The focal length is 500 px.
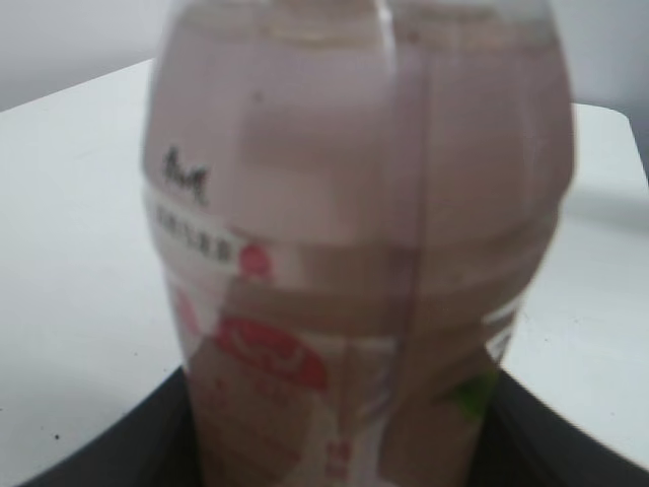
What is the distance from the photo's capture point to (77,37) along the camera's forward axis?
463mm

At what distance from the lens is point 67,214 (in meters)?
0.283

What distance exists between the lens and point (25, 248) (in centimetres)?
25.9

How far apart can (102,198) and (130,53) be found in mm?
253

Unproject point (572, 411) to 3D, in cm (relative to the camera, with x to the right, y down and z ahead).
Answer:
(9.5, 7.1, 19.6)

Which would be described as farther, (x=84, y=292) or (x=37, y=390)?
(x=84, y=292)

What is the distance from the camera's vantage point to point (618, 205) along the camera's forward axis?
12.21 inches

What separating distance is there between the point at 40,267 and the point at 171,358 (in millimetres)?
92

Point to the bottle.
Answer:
(355, 233)

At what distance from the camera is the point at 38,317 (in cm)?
22.4

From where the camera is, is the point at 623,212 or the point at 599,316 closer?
the point at 599,316

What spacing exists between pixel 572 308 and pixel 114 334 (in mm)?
213

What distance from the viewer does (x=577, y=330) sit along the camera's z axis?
0.758 feet

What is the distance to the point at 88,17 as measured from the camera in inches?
18.17

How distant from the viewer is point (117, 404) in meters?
0.192

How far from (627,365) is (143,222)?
0.251 m

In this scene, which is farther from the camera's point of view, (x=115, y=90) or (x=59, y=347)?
(x=115, y=90)

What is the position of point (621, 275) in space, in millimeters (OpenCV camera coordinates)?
(153, 24, 261)
